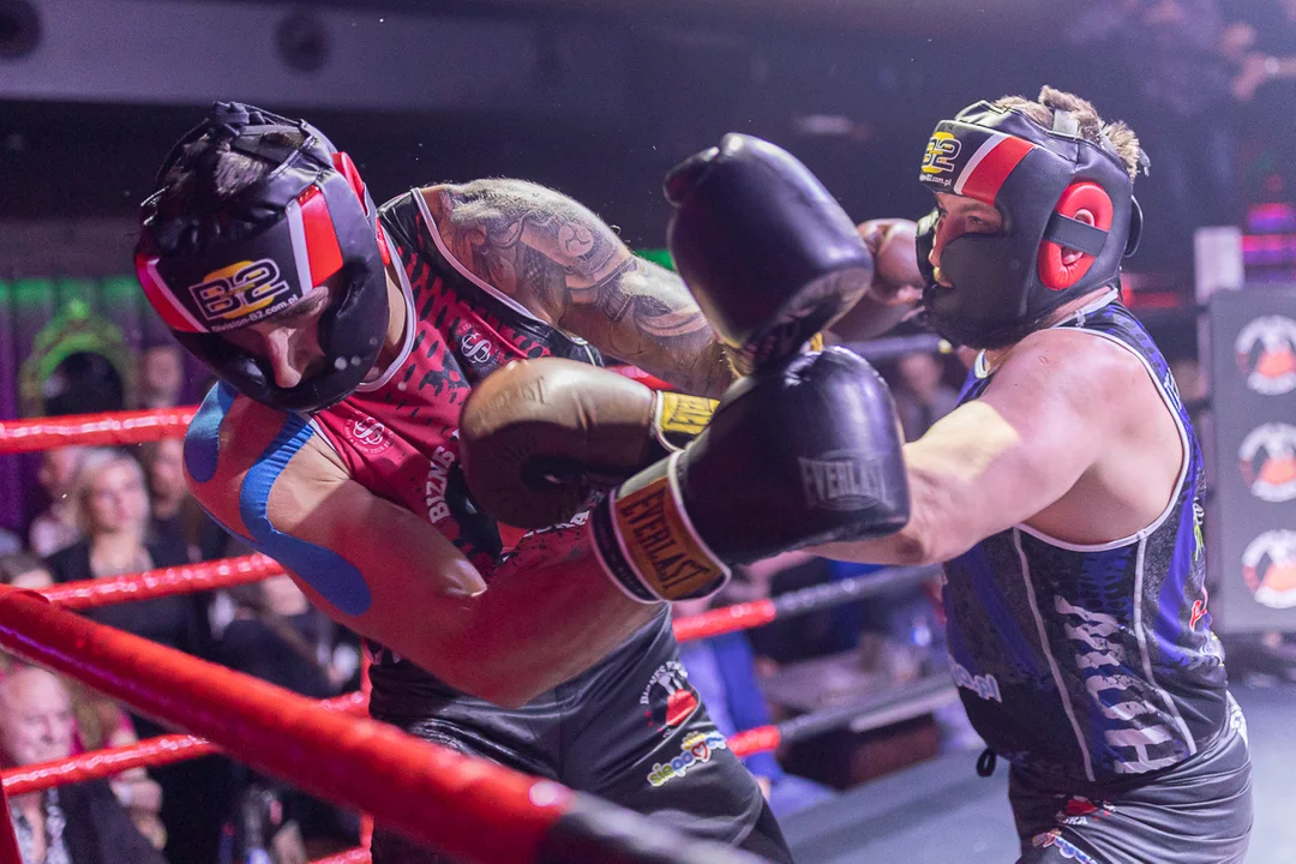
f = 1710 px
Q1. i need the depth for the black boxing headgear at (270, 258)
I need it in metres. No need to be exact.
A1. 1.61 m.

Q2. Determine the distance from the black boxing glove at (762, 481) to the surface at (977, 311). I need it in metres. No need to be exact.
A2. 0.62 m.

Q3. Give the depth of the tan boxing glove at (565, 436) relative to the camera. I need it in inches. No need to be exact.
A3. 59 in.

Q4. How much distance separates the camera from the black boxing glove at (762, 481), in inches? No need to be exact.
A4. 55 in.

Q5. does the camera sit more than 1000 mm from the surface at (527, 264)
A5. Yep.

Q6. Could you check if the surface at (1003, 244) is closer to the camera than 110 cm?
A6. Nope.

